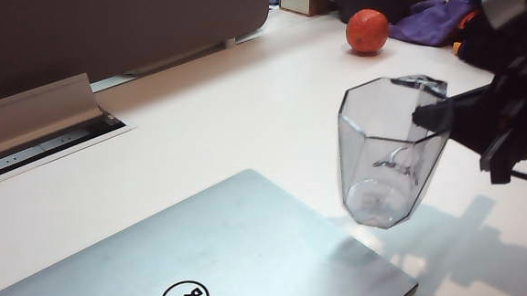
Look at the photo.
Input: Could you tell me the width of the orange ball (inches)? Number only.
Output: 3.0
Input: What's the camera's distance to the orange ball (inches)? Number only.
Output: 29.6
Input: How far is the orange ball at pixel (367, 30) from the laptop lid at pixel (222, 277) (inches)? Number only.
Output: 23.3
